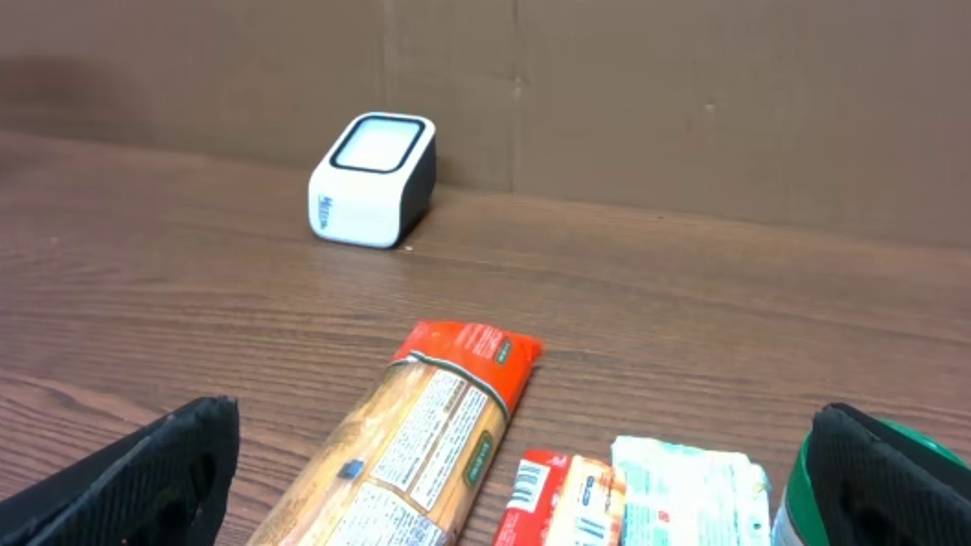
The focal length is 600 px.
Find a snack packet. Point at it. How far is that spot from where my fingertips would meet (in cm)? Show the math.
Where the fingertips would meet: at (524, 431), depth: about 9.5 cm
Snack packet: at (387, 484), depth: about 26.1 cm
Ahead = object depth - fingertip depth = 26.1 - 9.5 = 16.6 cm
Right of the fingertips: about -6.1 cm
Down from the fingertips: about 8.5 cm
Distance = sqrt(ahead^2 + right^2 + down^2) = sqrt(16.6^2 + (-6.1)^2 + 8.5^2) = 19.6 cm
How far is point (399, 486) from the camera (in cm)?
26.2
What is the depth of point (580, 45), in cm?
57.6
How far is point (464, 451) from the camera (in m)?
0.293
